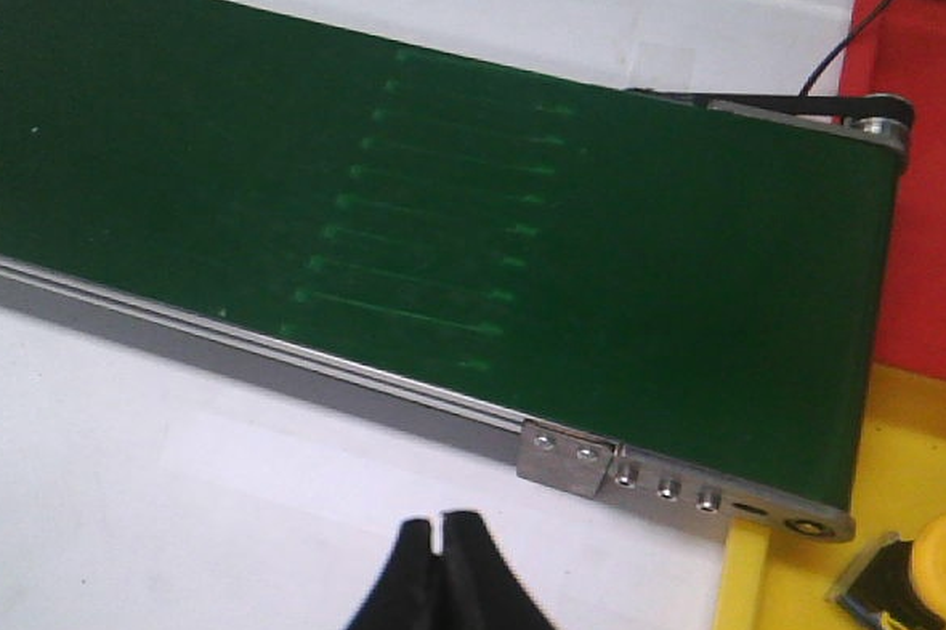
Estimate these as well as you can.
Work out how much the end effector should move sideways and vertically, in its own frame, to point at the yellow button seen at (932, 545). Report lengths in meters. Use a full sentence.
The sideways and vertical offset from the gripper's axis to the yellow button seen at (932, 545) is 0.151 meters to the right and 0.069 meters down.
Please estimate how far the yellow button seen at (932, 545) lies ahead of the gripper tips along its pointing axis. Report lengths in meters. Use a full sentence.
Ignoring sideways offset, the yellow button seen at (932, 545) is ahead of the fingertips along the gripper's axis by 0.115 meters.
